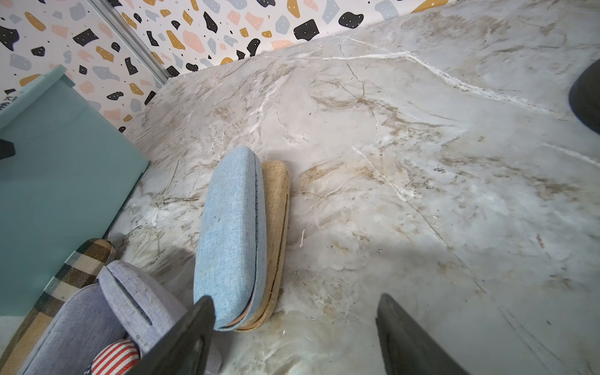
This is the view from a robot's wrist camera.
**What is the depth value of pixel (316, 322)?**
roughly 17 cm

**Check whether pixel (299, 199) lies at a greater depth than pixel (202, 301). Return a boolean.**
true

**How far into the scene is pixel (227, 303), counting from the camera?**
roughly 14 cm

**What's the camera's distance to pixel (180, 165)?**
roughly 37 cm

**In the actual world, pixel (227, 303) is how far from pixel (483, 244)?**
roughly 19 cm

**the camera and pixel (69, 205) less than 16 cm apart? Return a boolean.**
false

